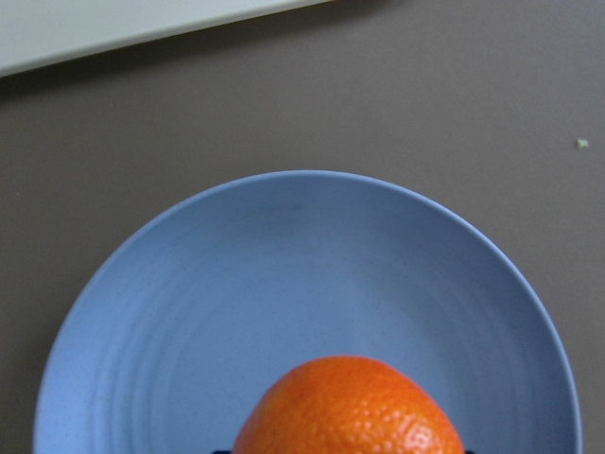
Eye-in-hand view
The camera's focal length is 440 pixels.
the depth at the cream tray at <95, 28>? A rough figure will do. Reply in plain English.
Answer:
Depth: 22 centimeters.
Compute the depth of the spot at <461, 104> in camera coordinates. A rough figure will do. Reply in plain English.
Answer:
The spot at <461, 104> sits about 22 centimeters away.
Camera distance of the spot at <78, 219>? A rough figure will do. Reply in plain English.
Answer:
Approximately 21 centimeters.
